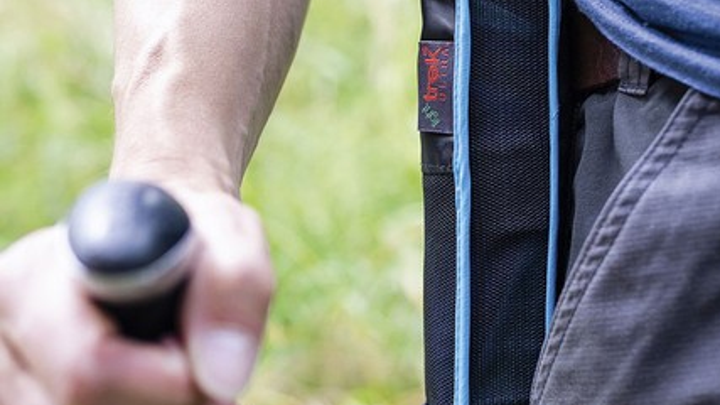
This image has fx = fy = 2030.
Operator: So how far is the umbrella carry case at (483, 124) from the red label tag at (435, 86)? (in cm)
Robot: Approximately 2.5cm.
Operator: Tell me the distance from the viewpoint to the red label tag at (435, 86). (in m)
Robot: Approximately 0.802m.
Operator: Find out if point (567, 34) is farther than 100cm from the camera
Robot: No.
